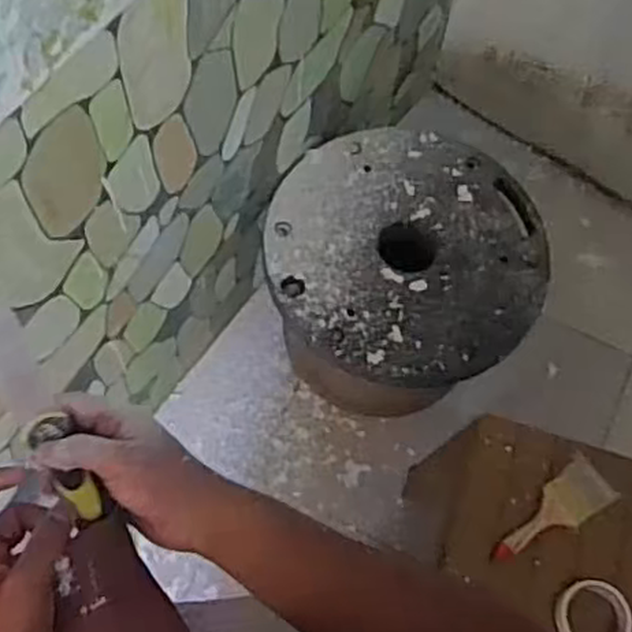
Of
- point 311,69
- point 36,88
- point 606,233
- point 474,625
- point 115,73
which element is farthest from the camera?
point 606,233

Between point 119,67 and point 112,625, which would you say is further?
point 119,67

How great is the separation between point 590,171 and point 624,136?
10.1 centimetres

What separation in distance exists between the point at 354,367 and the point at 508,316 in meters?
0.274

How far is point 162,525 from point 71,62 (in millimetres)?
479

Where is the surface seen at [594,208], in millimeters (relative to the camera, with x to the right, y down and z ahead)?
(628, -242, 1921)

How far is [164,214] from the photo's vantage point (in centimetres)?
116.6

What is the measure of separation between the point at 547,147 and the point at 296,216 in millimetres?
762

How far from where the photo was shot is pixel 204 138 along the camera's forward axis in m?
1.138

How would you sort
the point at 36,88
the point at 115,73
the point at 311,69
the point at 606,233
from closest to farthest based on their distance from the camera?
the point at 36,88
the point at 115,73
the point at 311,69
the point at 606,233

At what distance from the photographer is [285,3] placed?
1.126 m

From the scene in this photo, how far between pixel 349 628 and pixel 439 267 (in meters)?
0.995

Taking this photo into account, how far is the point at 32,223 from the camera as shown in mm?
883

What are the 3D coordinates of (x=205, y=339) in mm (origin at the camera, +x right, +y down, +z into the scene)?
(-213, 46, 1606)

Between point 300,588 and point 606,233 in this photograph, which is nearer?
point 300,588

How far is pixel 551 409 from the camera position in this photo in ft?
5.855

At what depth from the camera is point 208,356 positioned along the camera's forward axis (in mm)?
1673

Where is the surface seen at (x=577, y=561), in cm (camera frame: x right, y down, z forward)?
(36.3, 34.1, 116.5)

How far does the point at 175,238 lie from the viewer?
1246 millimetres

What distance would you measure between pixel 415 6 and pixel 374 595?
1.335 meters

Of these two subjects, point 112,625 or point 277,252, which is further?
point 277,252

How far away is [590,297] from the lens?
1.980 m

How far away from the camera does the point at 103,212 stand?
3.306 ft
